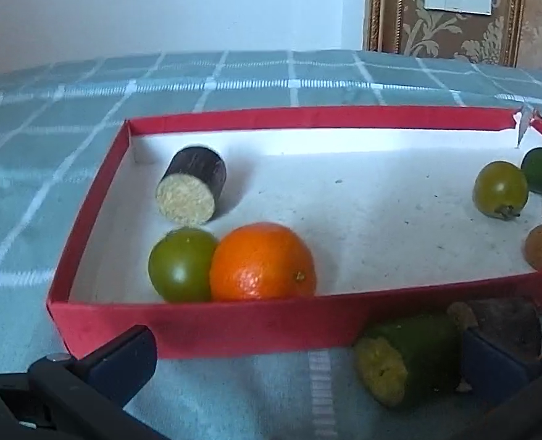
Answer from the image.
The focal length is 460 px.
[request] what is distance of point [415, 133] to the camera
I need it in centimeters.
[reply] Somewhere near 33.0 centimeters.
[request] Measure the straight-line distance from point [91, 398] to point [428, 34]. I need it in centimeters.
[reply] roughly 92.9 centimeters
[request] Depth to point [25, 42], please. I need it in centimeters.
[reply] 74.2 centimeters.
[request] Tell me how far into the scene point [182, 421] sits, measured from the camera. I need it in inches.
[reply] Its depth is about 6.0 inches.
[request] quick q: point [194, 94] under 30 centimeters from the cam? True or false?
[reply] false
